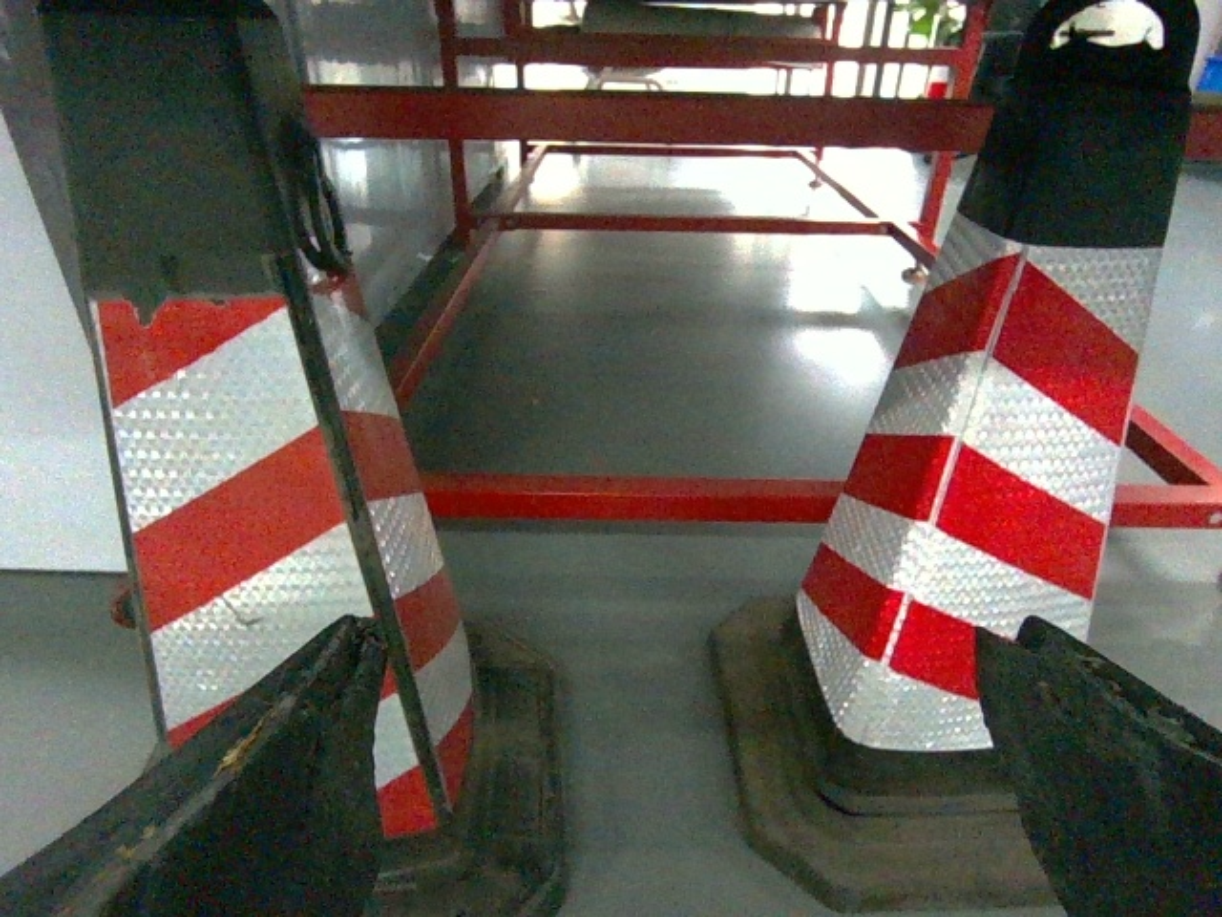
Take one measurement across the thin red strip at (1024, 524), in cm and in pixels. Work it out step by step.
True span ≈ 5.9 cm
Edges: (1006, 562), (1041, 491)
Apparent span = √((1041 − 1006)² + (562 − 491)²) = 79 px
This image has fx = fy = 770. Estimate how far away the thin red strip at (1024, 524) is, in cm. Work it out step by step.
Distance = focal length × true span ÷ apparent span = 770 × 5.9 ÷ 79 = 57.5 cm
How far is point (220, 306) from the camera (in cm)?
38.7
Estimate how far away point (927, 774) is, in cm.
65.4
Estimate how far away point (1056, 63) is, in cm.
46.2
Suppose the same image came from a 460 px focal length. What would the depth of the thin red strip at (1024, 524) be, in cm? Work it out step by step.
Distance = focal length × true span ÷ apparent span = 460 × 5.9 ÷ 79 = 34.4 cm
